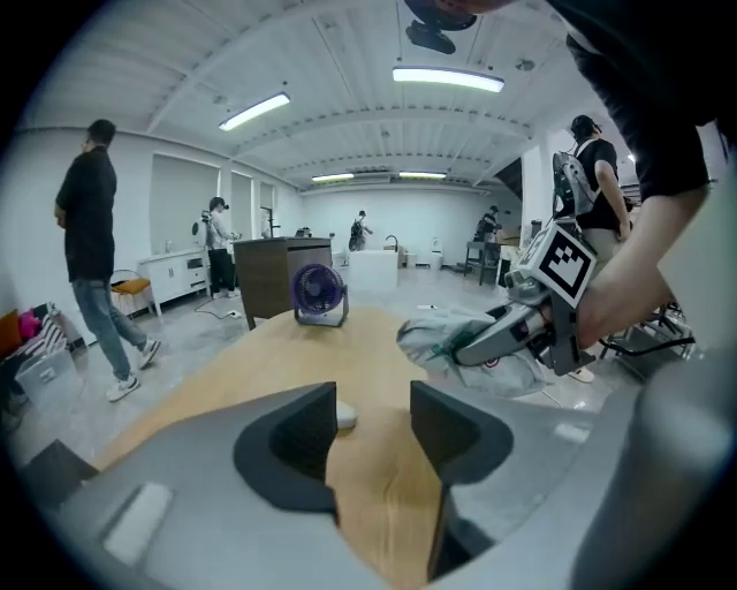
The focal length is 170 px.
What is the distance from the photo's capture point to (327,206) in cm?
483.4

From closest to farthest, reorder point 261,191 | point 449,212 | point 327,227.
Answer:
point 261,191 → point 449,212 → point 327,227

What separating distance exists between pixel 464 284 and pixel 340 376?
3414 millimetres

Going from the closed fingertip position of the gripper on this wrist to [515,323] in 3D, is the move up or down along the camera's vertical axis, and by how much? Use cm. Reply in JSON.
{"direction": "up", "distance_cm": 2.8}

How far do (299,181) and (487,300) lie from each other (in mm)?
5588

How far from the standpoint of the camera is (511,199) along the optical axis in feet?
13.066

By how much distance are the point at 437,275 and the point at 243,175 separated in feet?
16.745

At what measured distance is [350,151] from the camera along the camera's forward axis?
10.454ft

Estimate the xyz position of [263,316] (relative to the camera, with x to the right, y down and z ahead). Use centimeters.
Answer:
(-76.4, 13.9, 112.6)

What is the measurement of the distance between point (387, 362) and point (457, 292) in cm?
259.0

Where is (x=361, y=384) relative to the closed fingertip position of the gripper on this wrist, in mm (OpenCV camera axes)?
(-24, 114, 201)

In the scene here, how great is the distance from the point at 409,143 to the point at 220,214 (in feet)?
12.014

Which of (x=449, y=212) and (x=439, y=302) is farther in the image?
(x=449, y=212)

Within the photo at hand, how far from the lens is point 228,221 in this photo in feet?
9.303

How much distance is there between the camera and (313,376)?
0.324 meters

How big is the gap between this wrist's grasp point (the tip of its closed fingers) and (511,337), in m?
0.137

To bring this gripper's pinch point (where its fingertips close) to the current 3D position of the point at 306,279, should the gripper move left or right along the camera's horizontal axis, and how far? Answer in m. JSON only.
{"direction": "left", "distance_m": 0.193}

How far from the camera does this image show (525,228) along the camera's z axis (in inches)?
91.59

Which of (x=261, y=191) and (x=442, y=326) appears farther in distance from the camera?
(x=261, y=191)

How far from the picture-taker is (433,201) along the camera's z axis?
14.545ft

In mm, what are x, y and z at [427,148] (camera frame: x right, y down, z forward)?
(1231, -3156, 2887)

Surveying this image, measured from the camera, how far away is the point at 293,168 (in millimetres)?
3765

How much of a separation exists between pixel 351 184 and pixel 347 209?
2.354 feet

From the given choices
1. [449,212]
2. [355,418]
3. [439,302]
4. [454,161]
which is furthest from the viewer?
[449,212]

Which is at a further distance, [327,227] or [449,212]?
[327,227]

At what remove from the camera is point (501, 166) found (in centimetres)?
268.1

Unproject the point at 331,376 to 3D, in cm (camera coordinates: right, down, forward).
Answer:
(-7.8, 16.0, 32.7)
